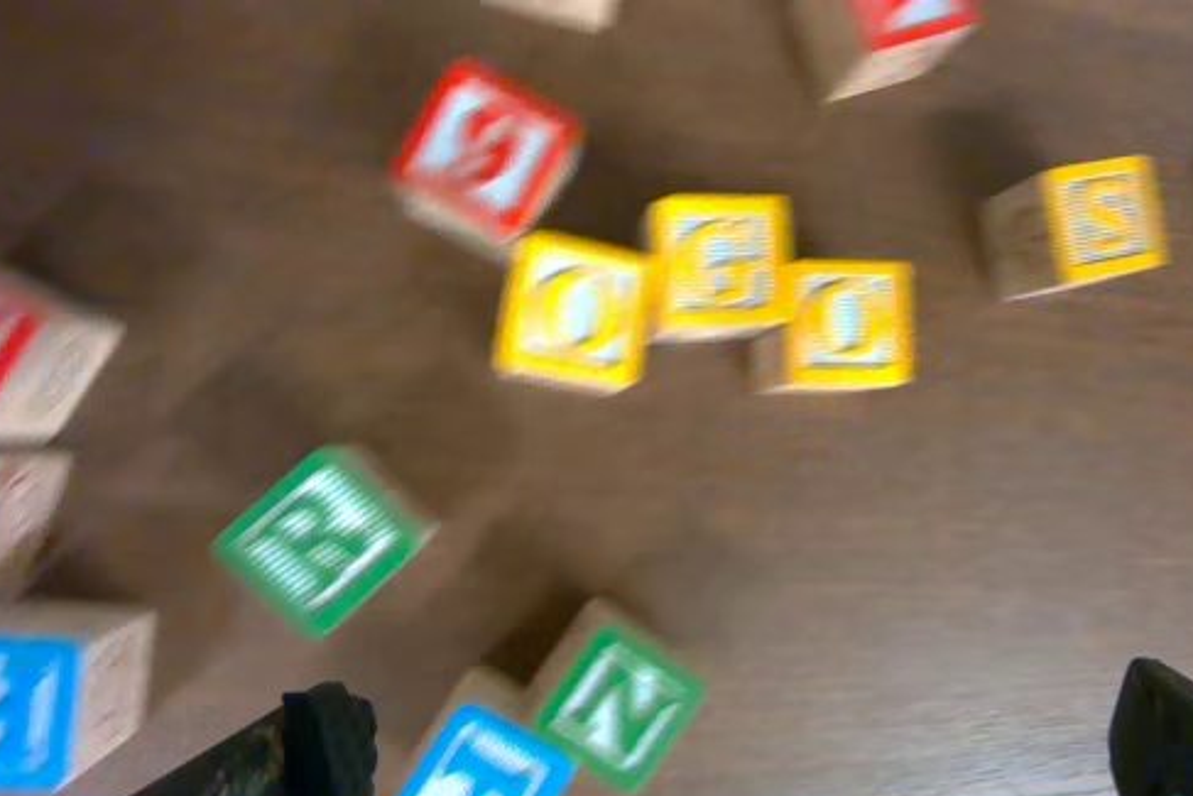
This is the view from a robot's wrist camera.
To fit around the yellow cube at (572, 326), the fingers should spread 3.2 centimeters.
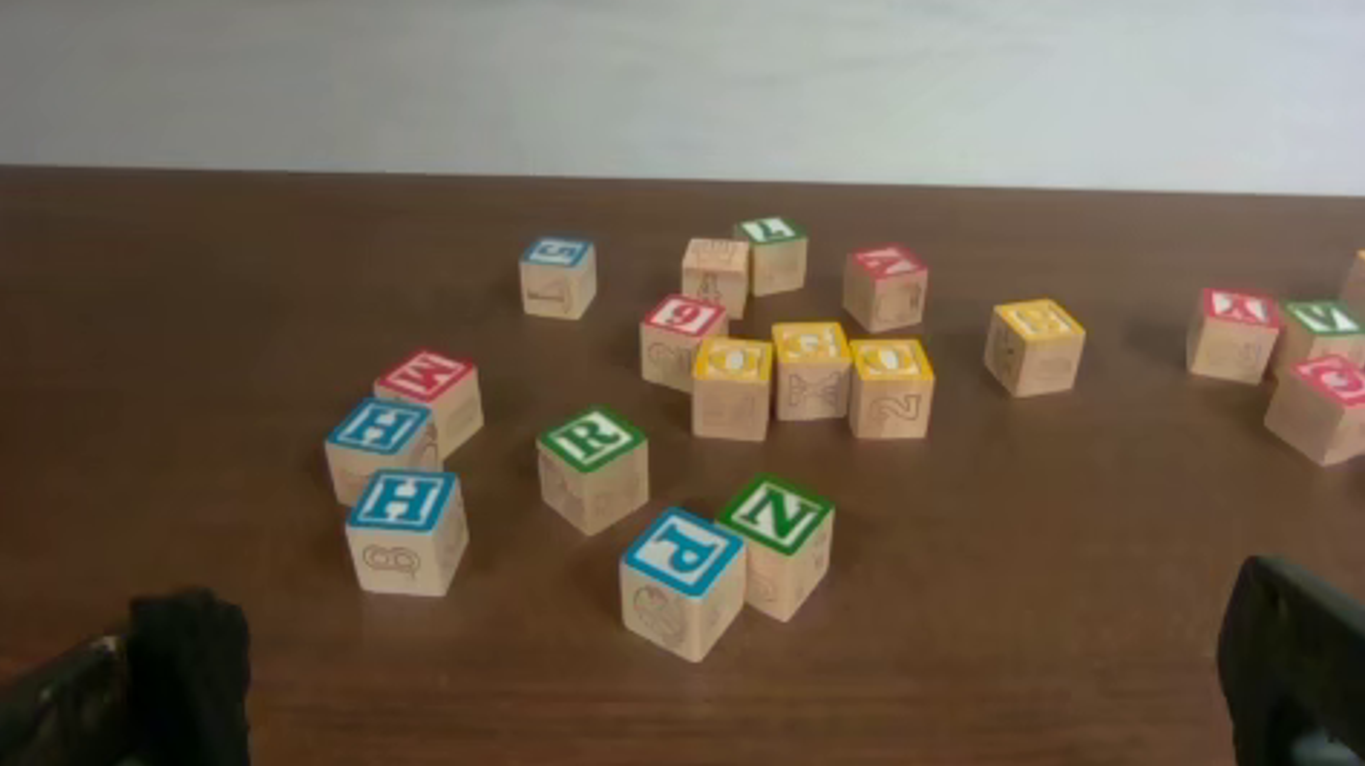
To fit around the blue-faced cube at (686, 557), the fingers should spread 4.2 centimeters.
